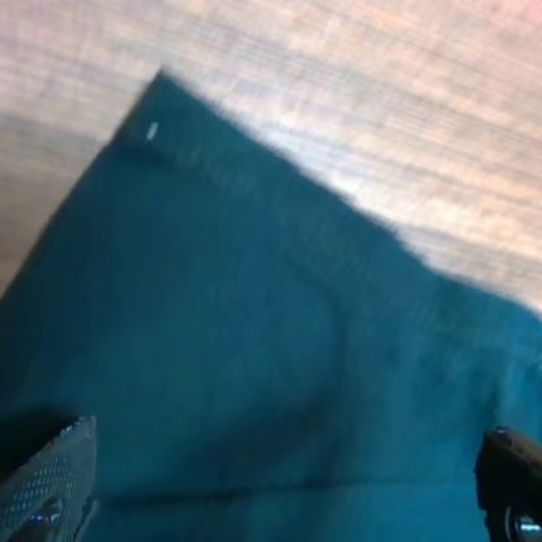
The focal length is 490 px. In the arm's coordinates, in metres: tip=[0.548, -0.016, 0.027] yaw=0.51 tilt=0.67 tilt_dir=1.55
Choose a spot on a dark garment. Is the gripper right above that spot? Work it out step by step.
Dark garment: pixel (294, 374)
Where the gripper would land: (241, 417)
Offset right in the picture ≈ 0.015 m
Offset up in the picture ≈ 0.010 m
Picture right, in the arm's axes = (cos(yaw), sin(yaw)) = (cos(0.51), sin(0.51)) = (0.873, 0.488)
Picture up, in the arm's axes = (-sin(yaw), cos(yaw)) = (-0.488, 0.873)
Move = offset right * picture right + offset up * picture up = 0.015 * (0.873, 0.488) + 0.010 * (-0.488, 0.873) = (0.008, 0.016) m
Target = tip + move = (0.548, -0.016) + (0.008, 0.016) = (0.556, 0.000) m
Distance to move = sqrt(0.008^2 + 0.016^2) = 0.018 m
Lined up (within 0.02 m)? 0.018 < 0.02, so yes
